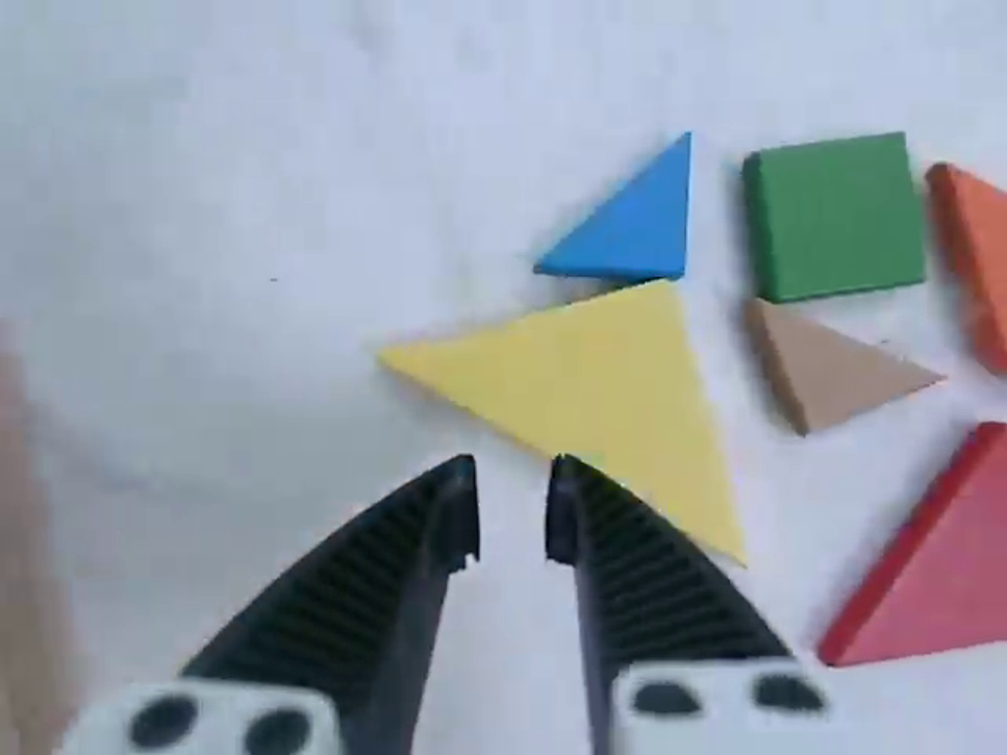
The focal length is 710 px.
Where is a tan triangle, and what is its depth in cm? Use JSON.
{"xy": [826, 376], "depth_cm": 15.8}
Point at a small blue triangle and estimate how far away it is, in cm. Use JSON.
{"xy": [638, 220], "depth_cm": 15.8}
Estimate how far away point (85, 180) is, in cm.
16.5
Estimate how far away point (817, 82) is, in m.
0.17
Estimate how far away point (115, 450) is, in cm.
16.4
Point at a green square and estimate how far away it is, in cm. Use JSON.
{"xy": [833, 214], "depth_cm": 15.8}
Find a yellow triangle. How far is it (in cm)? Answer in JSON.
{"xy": [590, 386], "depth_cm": 15.7}
